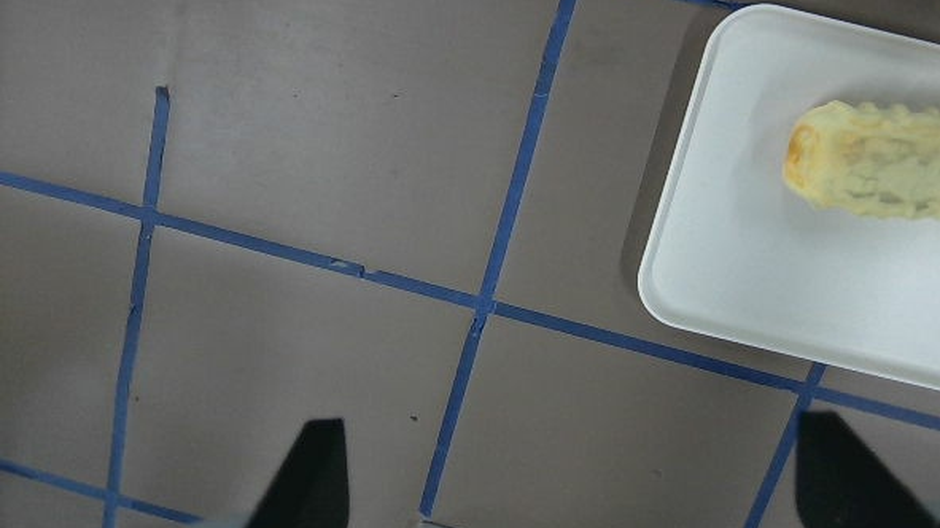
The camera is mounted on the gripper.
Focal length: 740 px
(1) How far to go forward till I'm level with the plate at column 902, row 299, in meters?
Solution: ~0.330 m
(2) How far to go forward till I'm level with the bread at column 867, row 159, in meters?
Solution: ~0.278 m
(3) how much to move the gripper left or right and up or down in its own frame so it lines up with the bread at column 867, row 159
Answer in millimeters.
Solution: right by 195 mm, then up by 30 mm
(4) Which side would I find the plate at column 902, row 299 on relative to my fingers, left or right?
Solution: right
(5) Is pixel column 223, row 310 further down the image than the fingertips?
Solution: no
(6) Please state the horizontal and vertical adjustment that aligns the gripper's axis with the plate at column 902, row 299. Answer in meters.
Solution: right by 0.248 m, then down by 0.070 m
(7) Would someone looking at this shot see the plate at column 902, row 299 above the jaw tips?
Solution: yes
